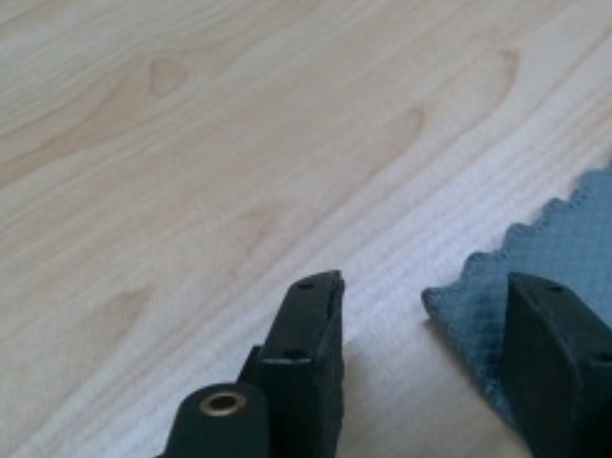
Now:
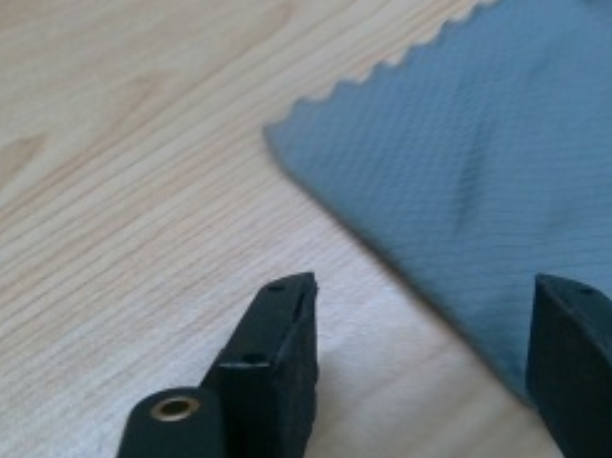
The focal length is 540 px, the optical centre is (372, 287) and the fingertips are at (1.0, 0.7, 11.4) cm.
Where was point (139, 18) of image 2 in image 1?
[248, 127]
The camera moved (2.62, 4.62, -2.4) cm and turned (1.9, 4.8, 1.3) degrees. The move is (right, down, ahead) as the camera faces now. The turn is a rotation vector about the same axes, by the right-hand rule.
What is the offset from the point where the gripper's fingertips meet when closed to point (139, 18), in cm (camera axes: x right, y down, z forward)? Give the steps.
Same point in image 1: (248, 127)
Lens distortion: small
Corrected for the turn = (248, 127) rotated by (-1.9, -4.8, -1.3) degrees = (197, 146)
Disparity in y = 146 - 18 = 128 px
Pixels from centre = 146 - 287 = -141 px
Depth = (focal length * move down - pixels from centre * move ahead) / disparity = (540 * 4.62 - (-141) * (-2.4)) / 128 = (2494.8 - 338.4) / 128 = 2156.4 / 128 = 16.8 cm
Right of the camera = (x - centre x) * depth / focal length = (139 - 372) * 16.8 / 540 = -7.2 cm
Down from the camera = (y - centre y) * depth / focal length = (18 - 287) * 16.8 / 540 = -8.4 cm
Offset = (right, down, depth) - fingertips = (-7.2, -8.4, 16.8) - (1.0, 0.7, 11.4) = (-8.2, -9.1, 5.4) cm
Between the fingers? no
